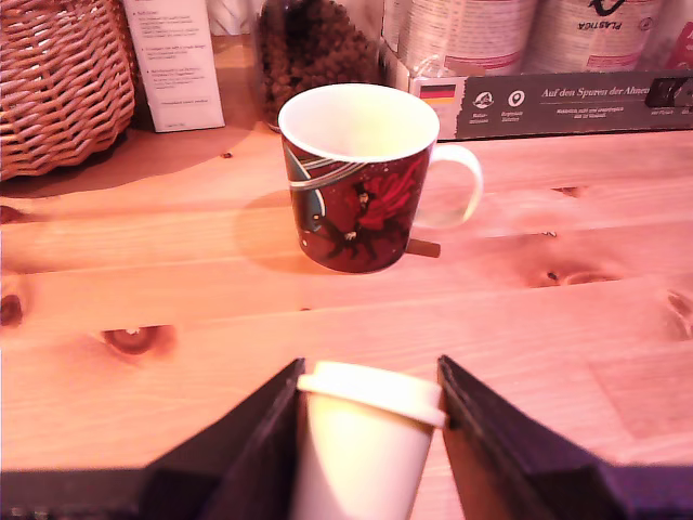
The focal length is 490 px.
<question>The white carton seen at [173, 60] closer than 70 centimetres to the lens? True or false?</question>
<answer>true</answer>
<question>Which object, the spot at pixel [104, 453] or the wicker basket seen at [60, 76], has more distance to the camera? Answer in a sentence.</question>
<answer>I'd go with the wicker basket seen at [60, 76].</answer>
<question>From this vantage point, how far off is the coffee cup seen at [357, 179]? Round it. Answer in a sentence.</question>
<answer>It's 23 centimetres away.</answer>
